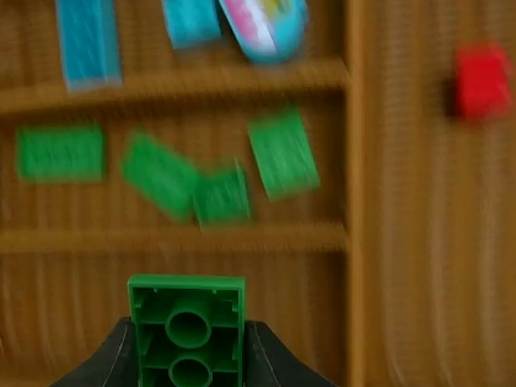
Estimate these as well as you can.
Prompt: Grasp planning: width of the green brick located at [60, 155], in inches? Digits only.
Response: 1.4

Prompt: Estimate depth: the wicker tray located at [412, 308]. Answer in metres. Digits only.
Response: 0.281

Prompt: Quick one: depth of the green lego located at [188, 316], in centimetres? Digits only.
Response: 14.1

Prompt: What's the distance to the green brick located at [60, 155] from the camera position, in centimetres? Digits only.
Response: 33.2

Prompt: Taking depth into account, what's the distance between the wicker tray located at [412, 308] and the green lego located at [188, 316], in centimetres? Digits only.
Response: 18.9

